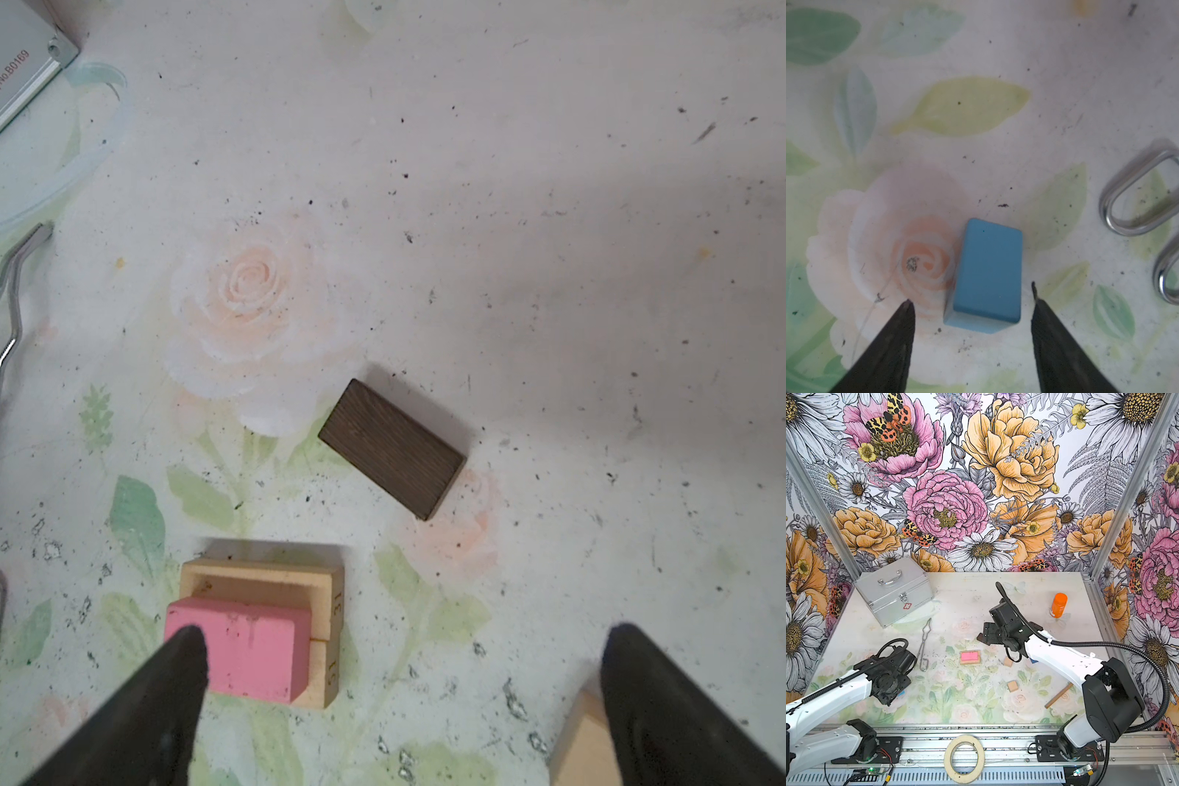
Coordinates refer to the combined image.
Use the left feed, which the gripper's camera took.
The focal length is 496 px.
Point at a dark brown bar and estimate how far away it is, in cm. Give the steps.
Location: (391, 458)
Opposite edges: (332, 409), (447, 491)
Size in the image = √((447 − 332)² + (491 − 409)²) = 141 px
Actual size ≈ 6.0 cm
Depth = focal length × actual size / size in the image = 496 × 6.0 / 141 = 21.1 cm
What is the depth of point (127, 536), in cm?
25.4
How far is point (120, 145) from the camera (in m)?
0.300
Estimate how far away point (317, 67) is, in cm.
27.0
